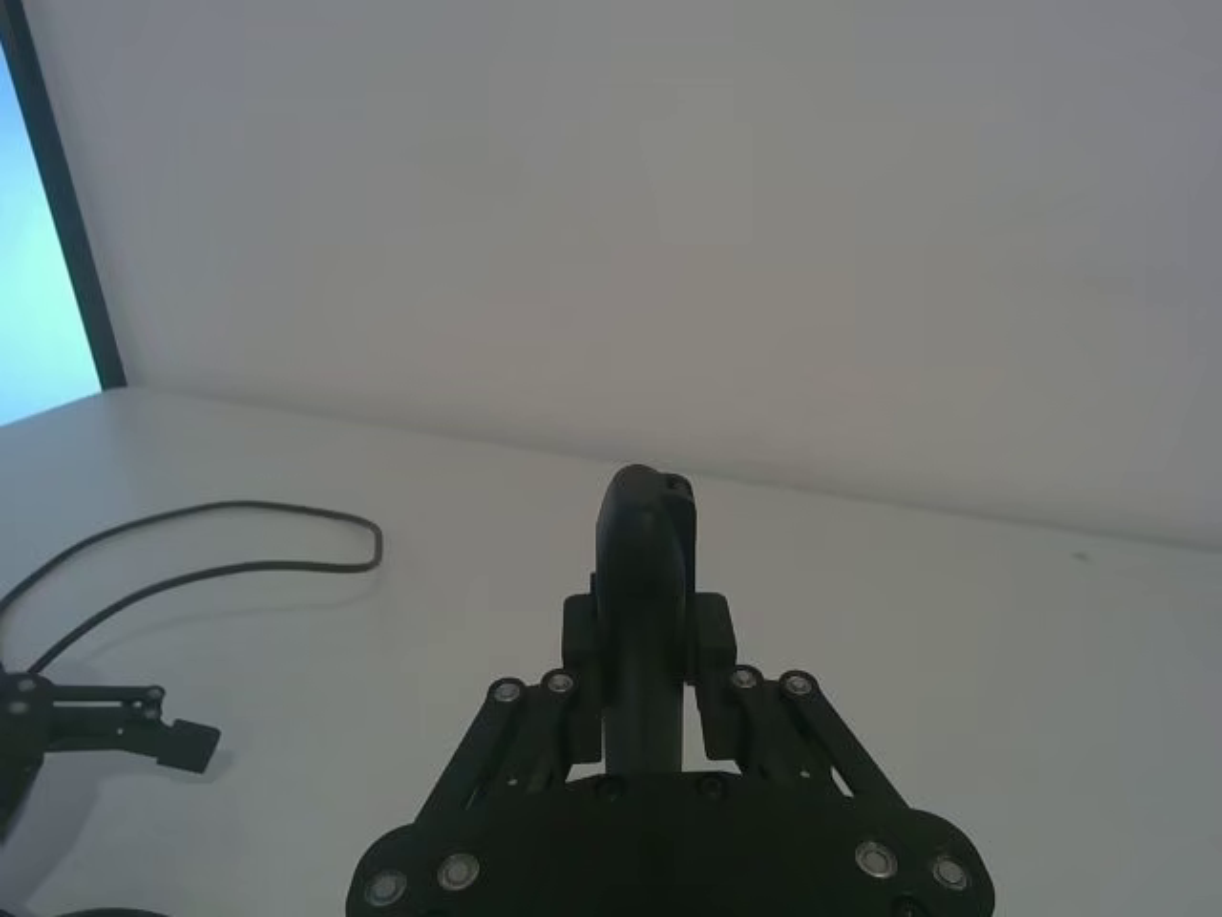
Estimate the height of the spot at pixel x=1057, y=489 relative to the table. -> 0.022 metres
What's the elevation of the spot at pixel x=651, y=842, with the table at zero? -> 0.181 metres
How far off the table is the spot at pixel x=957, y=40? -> 0.294 metres
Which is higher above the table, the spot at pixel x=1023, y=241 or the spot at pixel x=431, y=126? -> the spot at pixel x=431, y=126
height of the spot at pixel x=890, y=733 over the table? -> 0.000 metres
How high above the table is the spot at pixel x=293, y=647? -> 0.000 metres
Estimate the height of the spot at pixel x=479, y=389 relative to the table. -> 0.041 metres
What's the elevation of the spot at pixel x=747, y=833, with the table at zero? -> 0.181 metres
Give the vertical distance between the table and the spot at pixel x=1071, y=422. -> 0.072 metres
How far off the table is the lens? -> 0.260 metres
